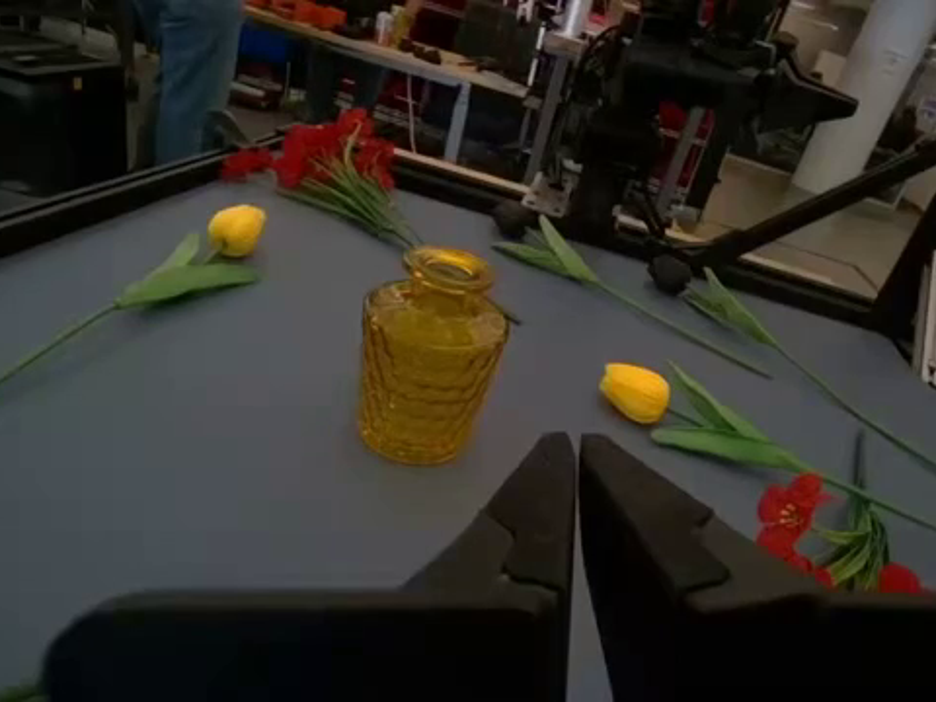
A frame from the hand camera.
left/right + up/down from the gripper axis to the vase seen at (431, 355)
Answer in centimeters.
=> It's 5.3 centimeters left and 4.4 centimeters down.
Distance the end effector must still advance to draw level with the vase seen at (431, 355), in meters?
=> 0.182 meters from the fingertips.
